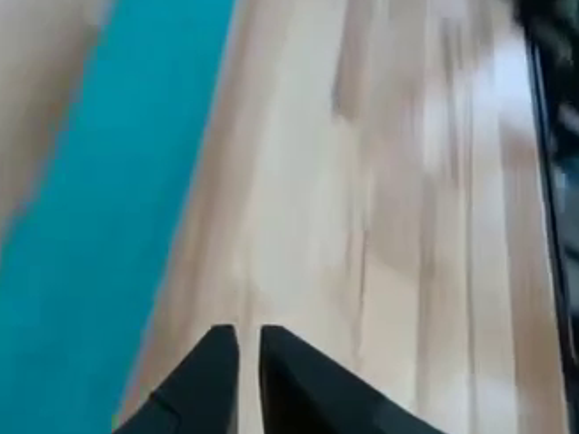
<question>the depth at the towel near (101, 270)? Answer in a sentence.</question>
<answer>The towel near (101, 270) has a depth from the camera of 273mm.</answer>
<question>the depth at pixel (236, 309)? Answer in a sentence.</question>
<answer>Pixel (236, 309) has a depth from the camera of 311mm.</answer>
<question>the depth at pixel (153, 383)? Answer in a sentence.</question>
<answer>Pixel (153, 383) has a depth from the camera of 263mm.</answer>
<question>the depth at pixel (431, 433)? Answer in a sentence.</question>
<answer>Pixel (431, 433) has a depth from the camera of 68mm.</answer>
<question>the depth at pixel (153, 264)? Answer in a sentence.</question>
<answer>Pixel (153, 264) has a depth from the camera of 292mm.</answer>
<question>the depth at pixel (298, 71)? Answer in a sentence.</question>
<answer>Pixel (298, 71) has a depth from the camera of 443mm.</answer>
